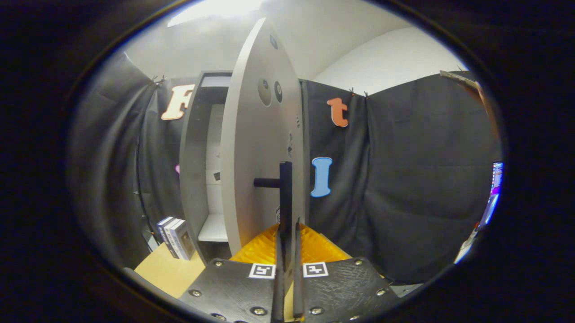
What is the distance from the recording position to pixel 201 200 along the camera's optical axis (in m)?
0.489

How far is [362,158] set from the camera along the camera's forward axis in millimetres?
1104

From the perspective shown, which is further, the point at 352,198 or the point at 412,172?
the point at 352,198

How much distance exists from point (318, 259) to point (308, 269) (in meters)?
0.018

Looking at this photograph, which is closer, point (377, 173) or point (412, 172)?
point (412, 172)

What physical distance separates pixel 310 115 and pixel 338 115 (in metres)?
0.249

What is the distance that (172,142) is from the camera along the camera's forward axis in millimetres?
669

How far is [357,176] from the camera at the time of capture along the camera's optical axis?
1.098 meters

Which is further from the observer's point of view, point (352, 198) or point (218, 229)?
point (352, 198)

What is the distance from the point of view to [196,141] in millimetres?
427

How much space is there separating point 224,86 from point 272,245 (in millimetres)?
521

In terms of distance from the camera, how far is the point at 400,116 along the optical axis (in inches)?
31.79

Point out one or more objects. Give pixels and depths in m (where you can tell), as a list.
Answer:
- small box (177,237): 0.463 m
- counter (169,271)
- cabinet door (251,148)

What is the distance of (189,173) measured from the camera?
36.6 centimetres

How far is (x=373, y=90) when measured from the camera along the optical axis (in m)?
1.106

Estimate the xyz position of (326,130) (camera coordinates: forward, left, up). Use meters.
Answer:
(1.037, -0.259, 0.312)

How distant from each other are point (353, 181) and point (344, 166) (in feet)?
0.501

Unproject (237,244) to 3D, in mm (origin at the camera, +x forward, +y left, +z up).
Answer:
(104, 46, -76)
